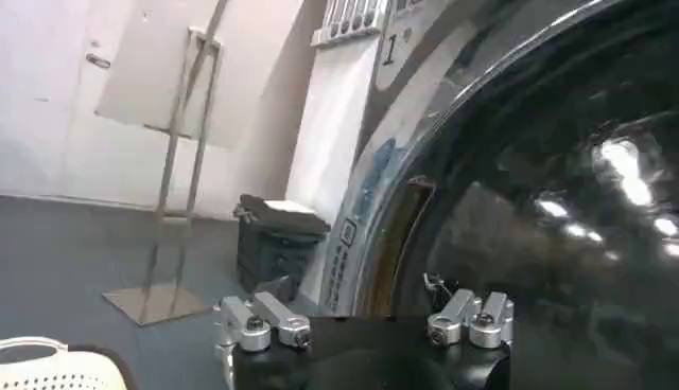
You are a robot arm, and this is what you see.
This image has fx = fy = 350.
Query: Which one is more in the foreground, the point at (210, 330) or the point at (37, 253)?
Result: The point at (210, 330)
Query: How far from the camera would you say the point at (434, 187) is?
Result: 12.0 inches
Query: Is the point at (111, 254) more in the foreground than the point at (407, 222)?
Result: No
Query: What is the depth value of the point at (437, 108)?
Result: 11.2 inches
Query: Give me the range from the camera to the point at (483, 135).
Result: 10.9 inches
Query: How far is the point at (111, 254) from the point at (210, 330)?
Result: 33.2 inches
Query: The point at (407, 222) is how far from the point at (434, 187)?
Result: 1.6 inches
